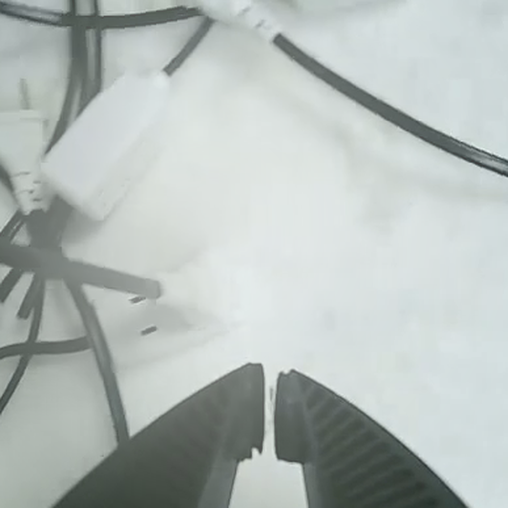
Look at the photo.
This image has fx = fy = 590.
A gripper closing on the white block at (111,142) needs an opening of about 3.0 centimetres.
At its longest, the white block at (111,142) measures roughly 5.9 centimetres.
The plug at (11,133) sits 22.6 centimetres from the camera.
